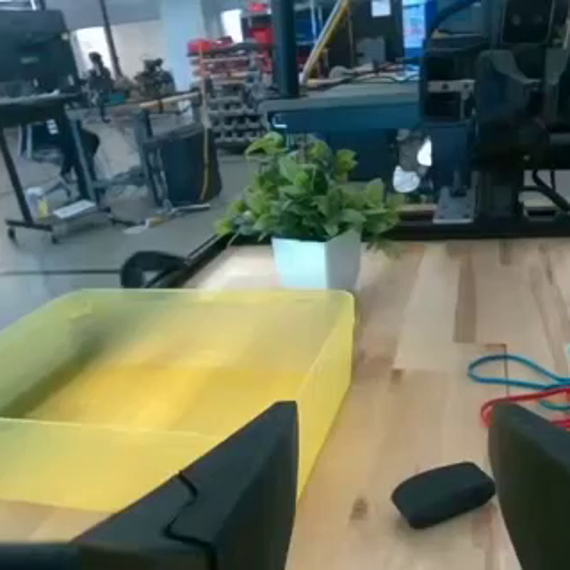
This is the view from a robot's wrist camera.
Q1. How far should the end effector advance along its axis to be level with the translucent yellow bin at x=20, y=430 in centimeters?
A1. 16.7 cm

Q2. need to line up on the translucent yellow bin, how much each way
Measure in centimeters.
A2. 18.0 cm left, then 9.9 cm down

